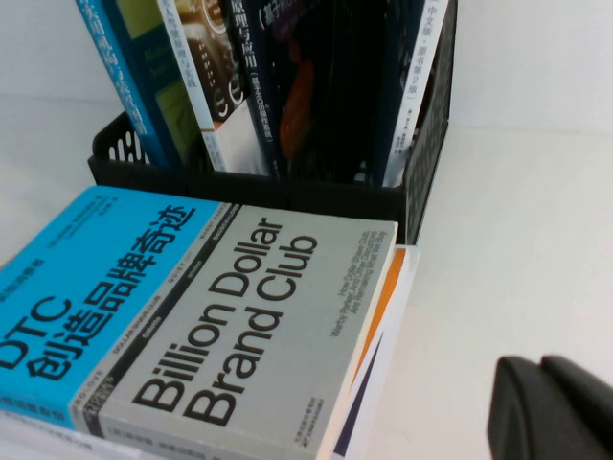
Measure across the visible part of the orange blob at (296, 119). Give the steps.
Physical size: about 9.4 cm
Edge pixels: (287, 159), (310, 60)
Size in pixels = sqrt((310 - 287)^2 + (159 - 60)^2) = 102 px
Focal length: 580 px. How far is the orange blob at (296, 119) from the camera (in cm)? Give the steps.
Distance = focal length * physical size / size in pixels = 580 * 9.4 / 102 = 53.5 cm
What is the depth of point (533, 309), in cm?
41.9
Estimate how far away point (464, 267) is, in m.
0.456
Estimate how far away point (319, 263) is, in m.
0.350
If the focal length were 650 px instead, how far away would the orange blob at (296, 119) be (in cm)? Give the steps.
Distance = focal length * physical size / size in pixels = 650 * 9.4 / 102 = 59.9 cm
